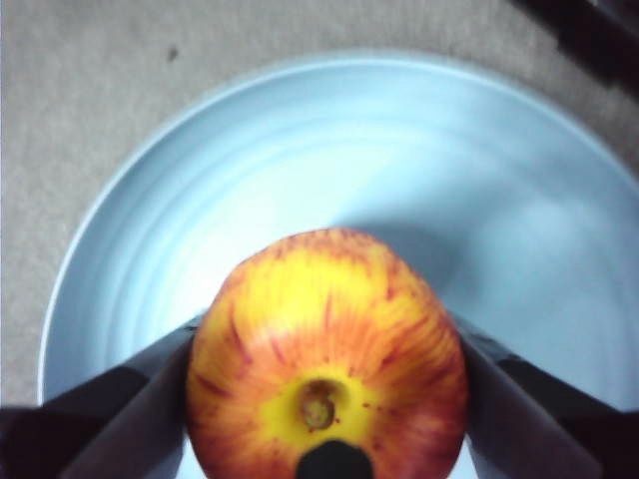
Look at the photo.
> Tell me by how much the blue plate at (519, 230) is farther from the camera than the apple at (328, 390). [centimetres] Number only.
5.8
> which one closer to camera, the point at (297, 325) or the point at (464, 19)?
point at (297, 325)
> I'm trying to figure out if the point at (291, 350) or the point at (416, 258) is closer to the camera. Which?
point at (291, 350)
> Can you estimate how far the point at (416, 258) is from the blue plate at (519, 230) (centimetres)? Number only.
3.4
> Report the depth value at the point at (517, 315). [centimetres] Number only.
14.8
> Distance of the point at (239, 322) from the lens (centimetres)? Number only.
9.0
